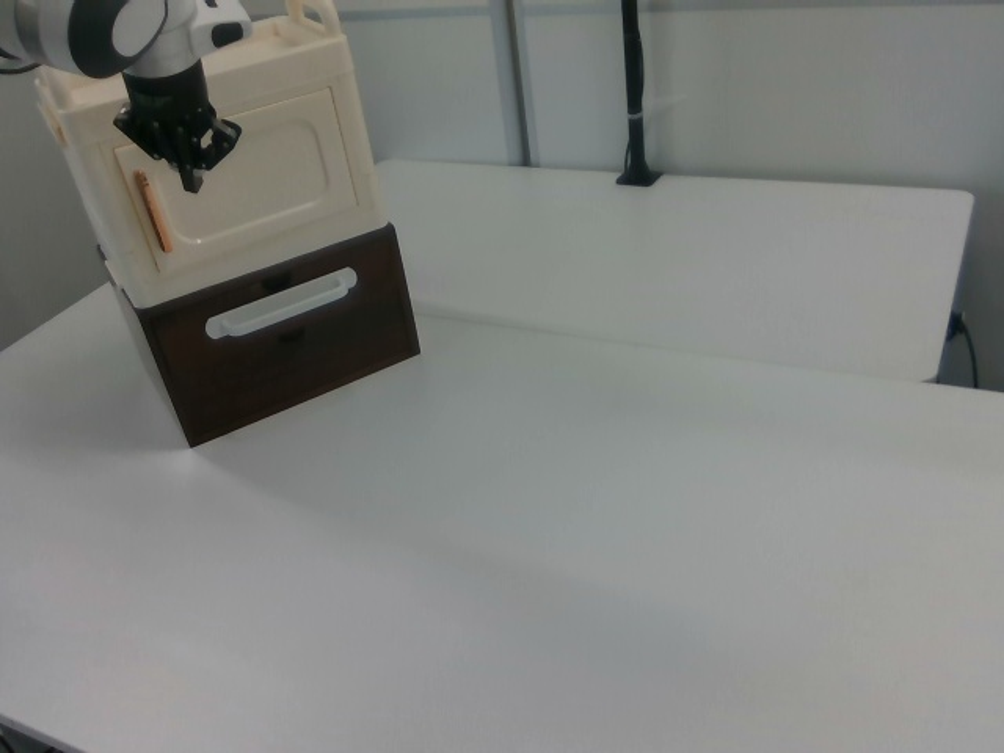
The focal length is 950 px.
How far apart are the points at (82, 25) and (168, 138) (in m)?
0.247
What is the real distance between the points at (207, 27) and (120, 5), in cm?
14.2
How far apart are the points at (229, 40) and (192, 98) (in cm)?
6.8
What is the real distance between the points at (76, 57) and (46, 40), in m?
0.024
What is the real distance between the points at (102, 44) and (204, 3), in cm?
17.0
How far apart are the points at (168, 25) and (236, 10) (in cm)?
8.0
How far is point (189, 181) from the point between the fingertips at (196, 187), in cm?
2.0
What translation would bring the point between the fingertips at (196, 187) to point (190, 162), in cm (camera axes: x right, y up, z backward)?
0.9, 1.7, 4.9
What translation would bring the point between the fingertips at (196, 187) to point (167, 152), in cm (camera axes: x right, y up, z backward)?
-1.2, 2.4, 6.0
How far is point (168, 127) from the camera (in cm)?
97.1
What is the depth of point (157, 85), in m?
0.893
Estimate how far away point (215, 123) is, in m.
0.967
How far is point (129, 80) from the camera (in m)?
0.898
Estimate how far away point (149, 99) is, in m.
0.907
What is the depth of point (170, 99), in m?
0.909
